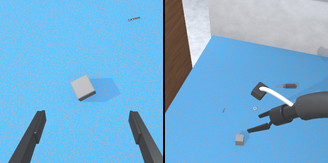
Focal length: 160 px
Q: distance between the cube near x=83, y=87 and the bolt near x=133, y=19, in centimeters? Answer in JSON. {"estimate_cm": 17.3}
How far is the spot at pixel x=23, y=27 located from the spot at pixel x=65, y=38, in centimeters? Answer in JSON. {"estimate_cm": 9.9}
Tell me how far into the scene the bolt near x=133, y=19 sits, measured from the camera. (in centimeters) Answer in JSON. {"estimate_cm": 30.1}
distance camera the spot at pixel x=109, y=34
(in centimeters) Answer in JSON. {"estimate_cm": 30.5}
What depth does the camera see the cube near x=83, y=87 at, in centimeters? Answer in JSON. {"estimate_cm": 25.5}
